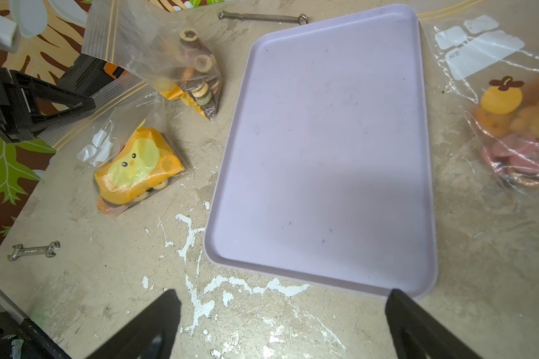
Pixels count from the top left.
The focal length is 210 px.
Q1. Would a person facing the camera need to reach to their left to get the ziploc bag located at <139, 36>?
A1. no

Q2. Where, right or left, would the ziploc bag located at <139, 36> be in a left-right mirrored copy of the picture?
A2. right

